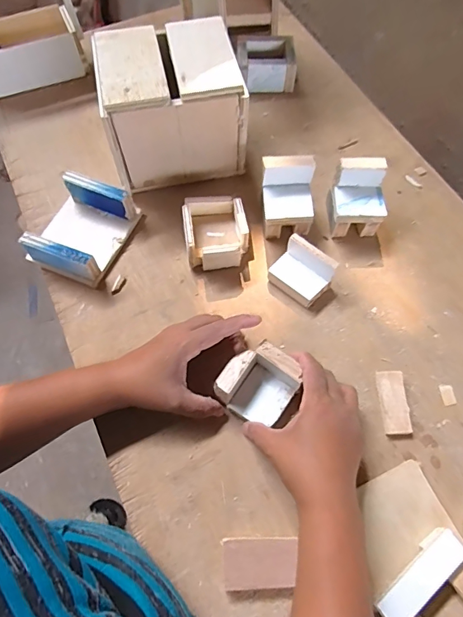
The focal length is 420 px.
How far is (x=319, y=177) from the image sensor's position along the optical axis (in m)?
0.58

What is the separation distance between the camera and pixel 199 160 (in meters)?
0.53

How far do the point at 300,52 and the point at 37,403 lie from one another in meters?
0.65

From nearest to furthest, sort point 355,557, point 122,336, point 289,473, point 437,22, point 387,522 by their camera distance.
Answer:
point 355,557, point 289,473, point 387,522, point 122,336, point 437,22

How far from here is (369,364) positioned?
46.1 cm

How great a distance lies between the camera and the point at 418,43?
27.67 inches

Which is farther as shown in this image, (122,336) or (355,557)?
(122,336)

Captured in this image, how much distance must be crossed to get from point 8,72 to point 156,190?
292 mm

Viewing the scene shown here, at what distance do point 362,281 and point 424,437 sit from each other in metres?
0.18

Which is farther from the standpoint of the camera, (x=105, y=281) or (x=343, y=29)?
(x=343, y=29)

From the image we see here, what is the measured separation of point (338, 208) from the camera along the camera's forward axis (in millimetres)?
492

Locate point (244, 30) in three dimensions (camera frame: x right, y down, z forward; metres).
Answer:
(0.019, -0.411, 0.624)

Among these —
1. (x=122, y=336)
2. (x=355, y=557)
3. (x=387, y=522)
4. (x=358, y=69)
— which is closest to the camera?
(x=355, y=557)

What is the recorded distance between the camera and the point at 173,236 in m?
0.54

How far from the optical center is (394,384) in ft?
1.44

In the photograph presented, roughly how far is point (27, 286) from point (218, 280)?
103.5 centimetres

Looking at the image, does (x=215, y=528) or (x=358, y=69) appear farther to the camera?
(x=358, y=69)

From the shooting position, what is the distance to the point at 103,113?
440 millimetres

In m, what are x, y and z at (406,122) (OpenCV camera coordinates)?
(0.321, -0.342, 0.774)

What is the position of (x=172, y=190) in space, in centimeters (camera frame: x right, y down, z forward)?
(-7.9, -15.7, 56.3)

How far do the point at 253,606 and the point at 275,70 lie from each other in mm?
654

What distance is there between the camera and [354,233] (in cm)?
52.8

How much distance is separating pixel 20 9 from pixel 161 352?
57.2 centimetres
